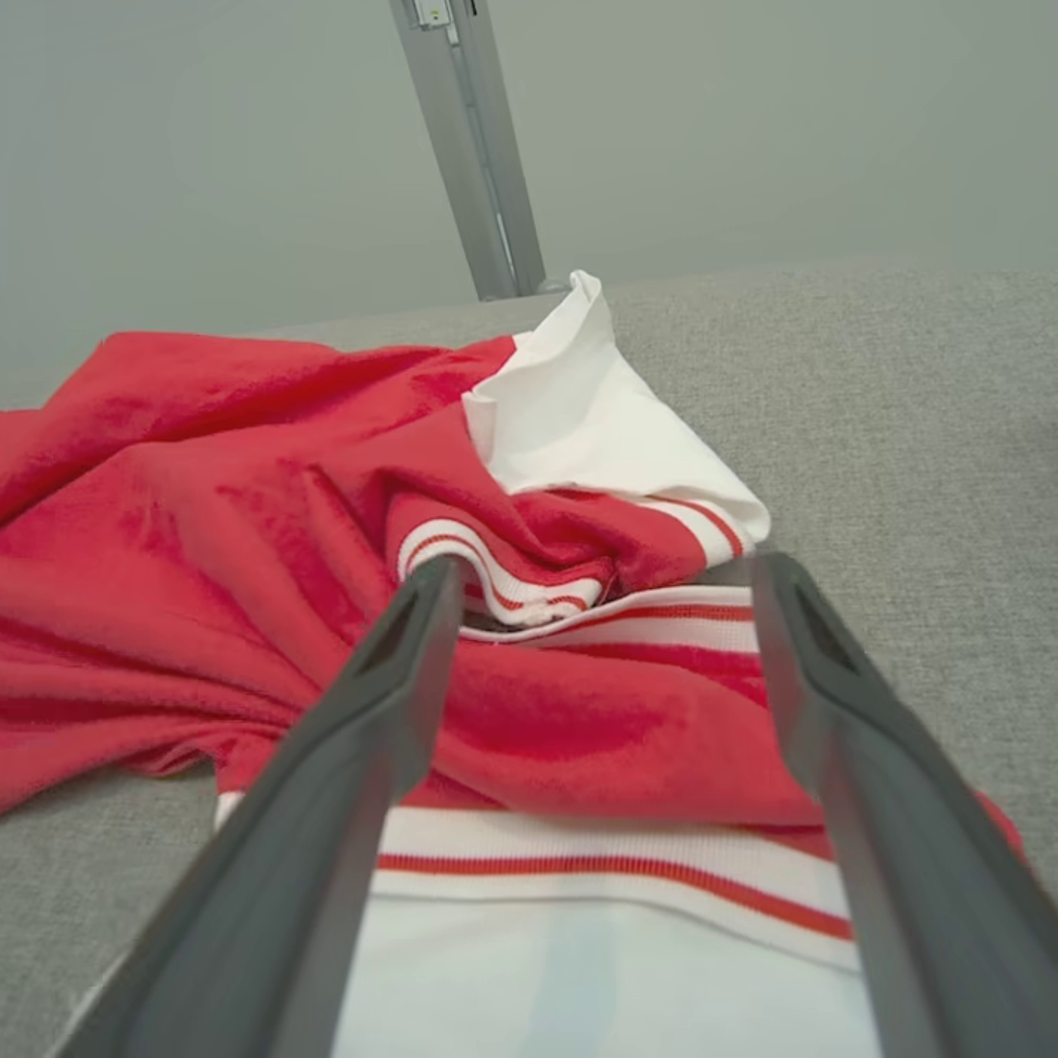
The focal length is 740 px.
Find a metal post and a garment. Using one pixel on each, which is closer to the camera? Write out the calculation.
Metal post: pixel (469, 134), depth ≈ 64.3 cm
Garment: pixel (73, 581), depth ≈ 22.5 cm
Compare the depths: 22.5 < 64.3
Answer: garment
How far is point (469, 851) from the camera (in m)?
0.15
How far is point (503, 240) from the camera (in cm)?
70.5
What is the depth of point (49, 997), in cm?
15.2
